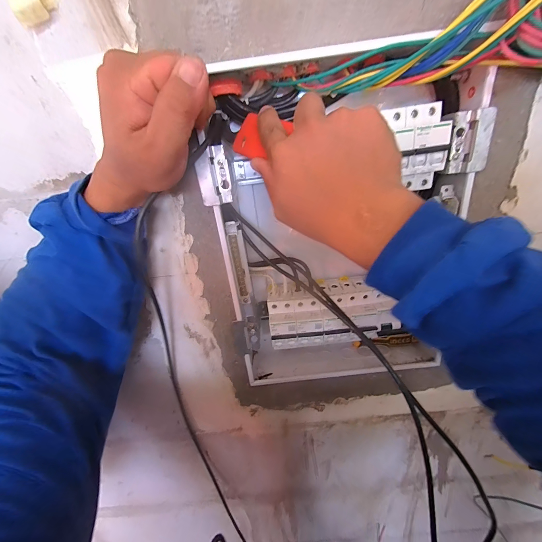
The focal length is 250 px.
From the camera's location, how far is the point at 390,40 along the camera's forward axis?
0.221 meters

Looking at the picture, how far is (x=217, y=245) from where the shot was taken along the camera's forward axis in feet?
0.974

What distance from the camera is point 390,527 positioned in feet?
1.800

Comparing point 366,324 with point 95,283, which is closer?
point 95,283

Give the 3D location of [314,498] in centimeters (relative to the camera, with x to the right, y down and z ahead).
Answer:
(9.0, 46.5, 51.6)

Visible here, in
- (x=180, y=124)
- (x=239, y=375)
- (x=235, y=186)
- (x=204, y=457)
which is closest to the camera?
(x=180, y=124)

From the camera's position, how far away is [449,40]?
21.1cm

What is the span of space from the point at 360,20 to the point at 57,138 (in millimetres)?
310

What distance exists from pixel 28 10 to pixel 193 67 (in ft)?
0.555

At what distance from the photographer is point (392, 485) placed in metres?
0.504

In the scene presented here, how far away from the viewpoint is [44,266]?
0.735ft

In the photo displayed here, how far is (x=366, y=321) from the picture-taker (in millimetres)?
341

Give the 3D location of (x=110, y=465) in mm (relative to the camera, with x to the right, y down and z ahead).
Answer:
(-292, 354, 459)

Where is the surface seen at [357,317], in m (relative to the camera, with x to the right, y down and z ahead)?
(0.114, 0.062, 0.334)

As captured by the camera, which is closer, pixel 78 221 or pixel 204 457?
pixel 78 221

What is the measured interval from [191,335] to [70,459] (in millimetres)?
164

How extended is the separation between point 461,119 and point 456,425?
464 mm

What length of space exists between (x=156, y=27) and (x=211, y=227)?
7.16 inches

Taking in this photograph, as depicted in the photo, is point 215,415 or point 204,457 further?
point 204,457

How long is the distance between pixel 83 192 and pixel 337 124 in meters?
0.223

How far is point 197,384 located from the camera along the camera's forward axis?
39.2 centimetres

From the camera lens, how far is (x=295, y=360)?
1.370 feet

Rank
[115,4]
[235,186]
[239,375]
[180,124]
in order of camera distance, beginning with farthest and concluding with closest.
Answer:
1. [239,375]
2. [235,186]
3. [115,4]
4. [180,124]
